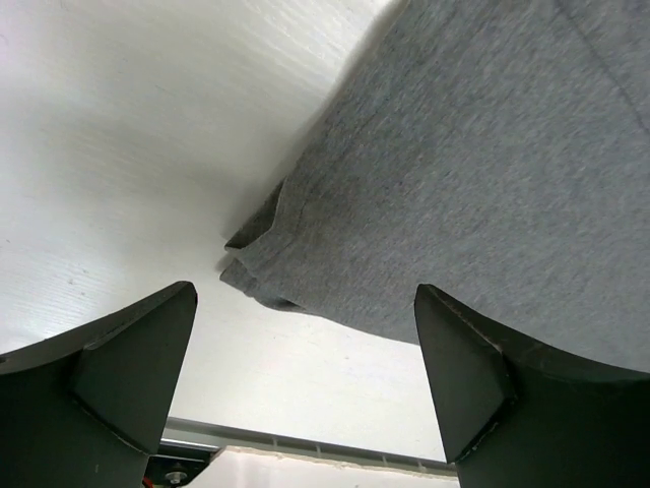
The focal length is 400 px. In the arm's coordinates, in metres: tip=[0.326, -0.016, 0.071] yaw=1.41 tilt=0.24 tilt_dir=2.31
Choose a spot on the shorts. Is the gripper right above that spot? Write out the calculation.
Shorts: pixel (456, 173)
Going straight down, the gripper lands at: (289, 202)
Gap right in the picture ≈ 0.082 m
Gap up in the picture ≈ 0.011 m
Picture right, in the arm's axes = (cos(yaw), sin(yaw)) = (cos(1.41), sin(1.41)) = (0.160, 0.987)
Picture up, in the arm's axes = (-sin(yaw), cos(yaw)) = (-0.987, 0.160)
Move = gap right * picture right + gap up * picture up = 0.082 * (0.160, 0.987) + 0.011 * (-0.987, 0.160) = (0.002, 0.083) m
Target = tip + move = (0.326, -0.016) + (0.002, 0.083) = (0.328, 0.067) m
Distance to move = sqrt(0.002^2 + 0.083^2) = 0.083 m
Lined up (within 0.02 m)? 0.083 >= 0.02, so no
